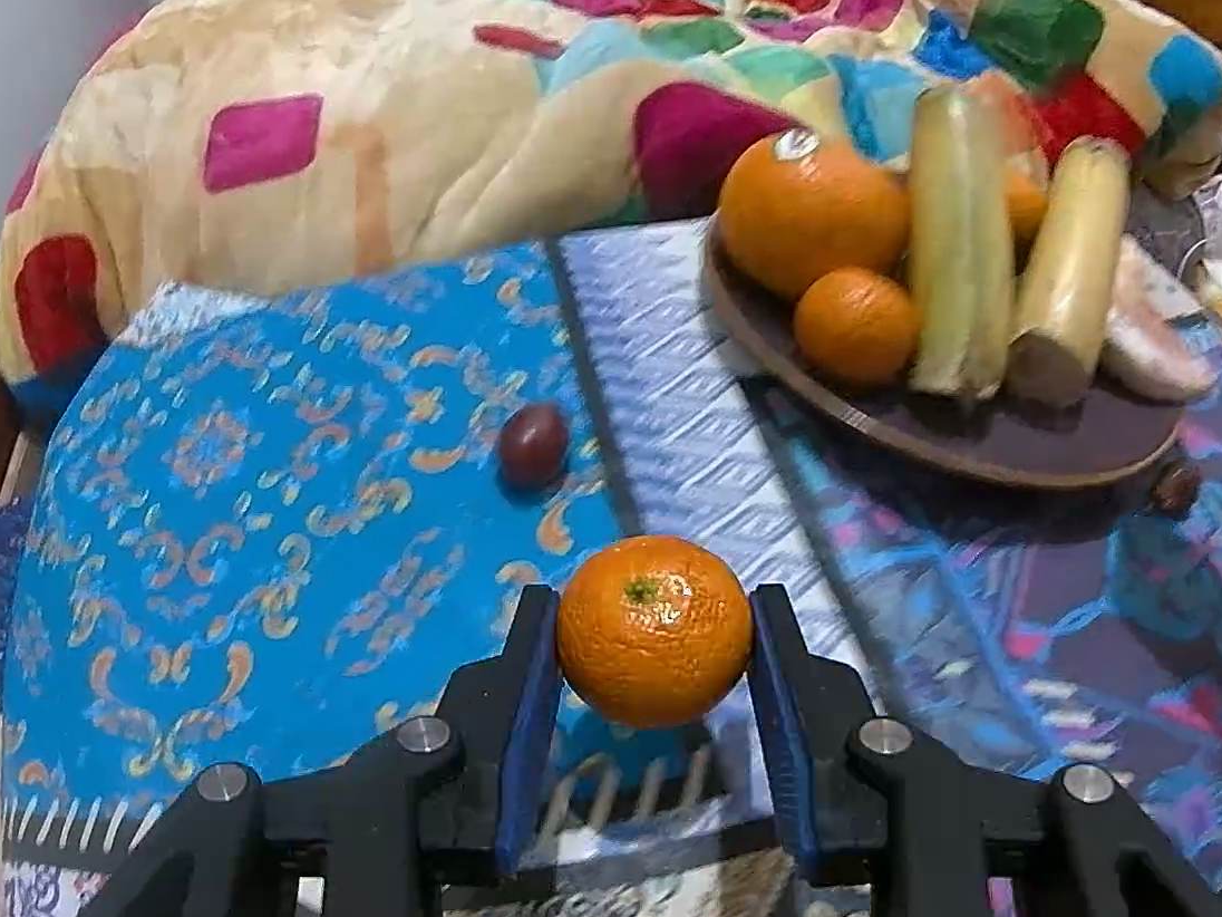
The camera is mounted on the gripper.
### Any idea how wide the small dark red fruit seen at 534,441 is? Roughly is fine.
Just about 2 cm.

